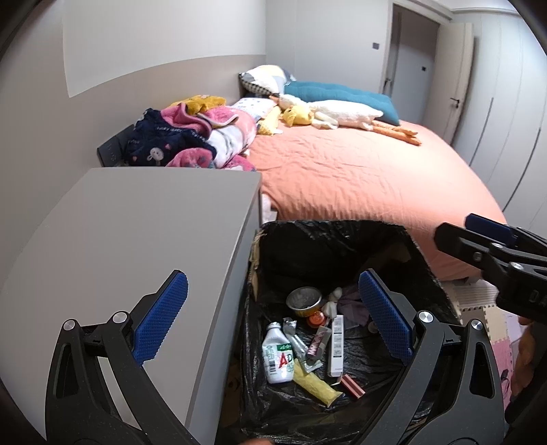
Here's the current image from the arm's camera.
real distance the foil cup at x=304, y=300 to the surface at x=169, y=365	36.0 centimeters
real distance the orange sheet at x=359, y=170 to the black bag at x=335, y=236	63.9 centimeters
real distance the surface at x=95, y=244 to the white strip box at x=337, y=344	49.2 centimeters
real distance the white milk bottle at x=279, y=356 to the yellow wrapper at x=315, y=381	9.6 centimeters
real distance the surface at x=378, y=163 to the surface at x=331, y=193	41.6 centimeters
